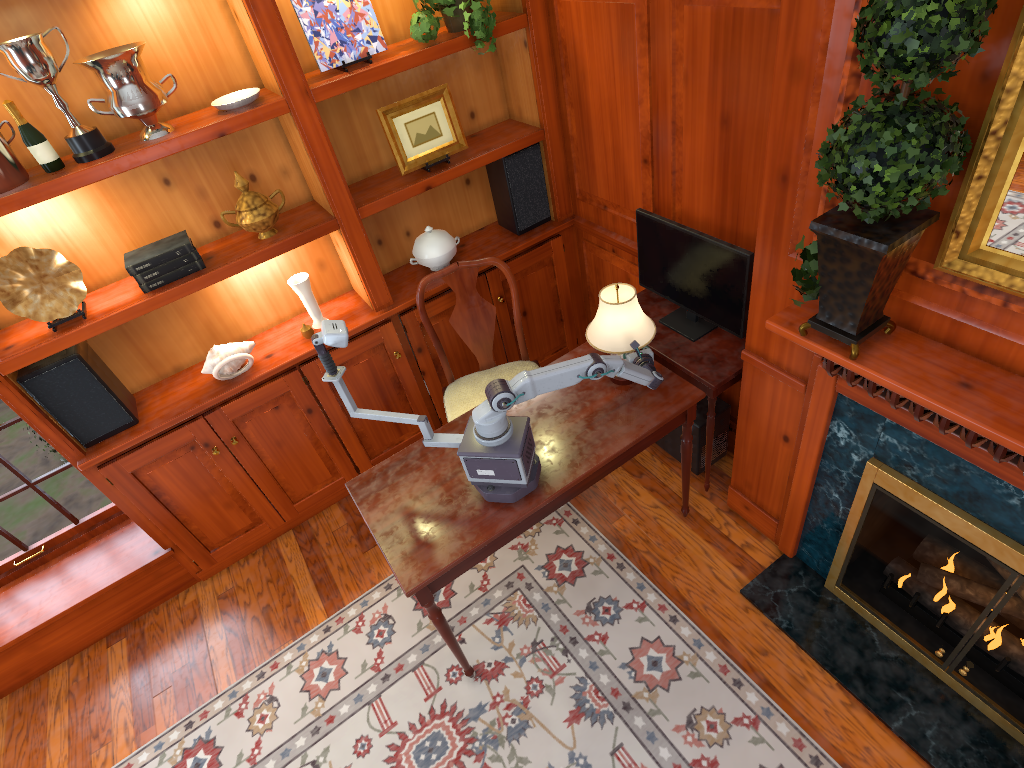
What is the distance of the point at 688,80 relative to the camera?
1.907 meters

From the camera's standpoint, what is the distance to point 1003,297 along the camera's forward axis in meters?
1.199

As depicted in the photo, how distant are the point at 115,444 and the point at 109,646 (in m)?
1.077

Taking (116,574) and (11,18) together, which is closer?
(11,18)

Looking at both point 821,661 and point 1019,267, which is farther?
point 821,661

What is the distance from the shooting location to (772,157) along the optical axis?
1510mm

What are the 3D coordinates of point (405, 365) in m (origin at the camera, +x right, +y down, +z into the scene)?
(-0.518, -0.090, 2.786)

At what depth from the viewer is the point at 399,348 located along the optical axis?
8.920 feet

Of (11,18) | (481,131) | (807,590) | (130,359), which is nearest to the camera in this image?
(11,18)

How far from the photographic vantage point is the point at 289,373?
2.475 meters

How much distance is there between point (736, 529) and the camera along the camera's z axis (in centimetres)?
245.3

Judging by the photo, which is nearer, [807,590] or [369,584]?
[807,590]

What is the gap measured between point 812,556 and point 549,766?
123.7 centimetres

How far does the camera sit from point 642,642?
7.146ft

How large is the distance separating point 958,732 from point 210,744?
2.604m

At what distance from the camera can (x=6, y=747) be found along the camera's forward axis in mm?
2353

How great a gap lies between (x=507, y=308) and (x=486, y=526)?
1.439 metres

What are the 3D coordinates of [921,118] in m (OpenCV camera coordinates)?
(0.742, -0.481, 1.037)

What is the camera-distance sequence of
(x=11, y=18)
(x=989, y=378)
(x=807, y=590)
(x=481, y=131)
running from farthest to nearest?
(x=481, y=131) > (x=807, y=590) > (x=11, y=18) > (x=989, y=378)

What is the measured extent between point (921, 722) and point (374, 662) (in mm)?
1926

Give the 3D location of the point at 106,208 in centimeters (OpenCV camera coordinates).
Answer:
(-148.8, -64.4, 210.1)

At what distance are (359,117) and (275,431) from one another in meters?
1.413

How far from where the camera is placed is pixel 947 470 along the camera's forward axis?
151.6 cm
